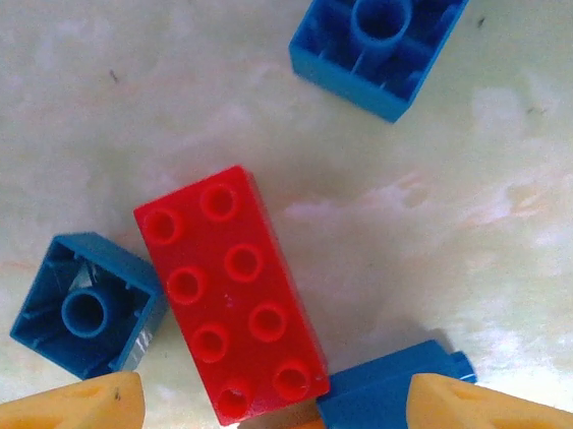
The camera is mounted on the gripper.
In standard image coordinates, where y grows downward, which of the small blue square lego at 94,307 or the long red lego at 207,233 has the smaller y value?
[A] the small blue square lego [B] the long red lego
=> B
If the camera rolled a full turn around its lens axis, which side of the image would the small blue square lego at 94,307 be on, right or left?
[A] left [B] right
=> A
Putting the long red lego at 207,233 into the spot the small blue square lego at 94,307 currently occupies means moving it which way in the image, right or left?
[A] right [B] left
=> B
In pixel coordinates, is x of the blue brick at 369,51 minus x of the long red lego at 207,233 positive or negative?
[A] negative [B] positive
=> B
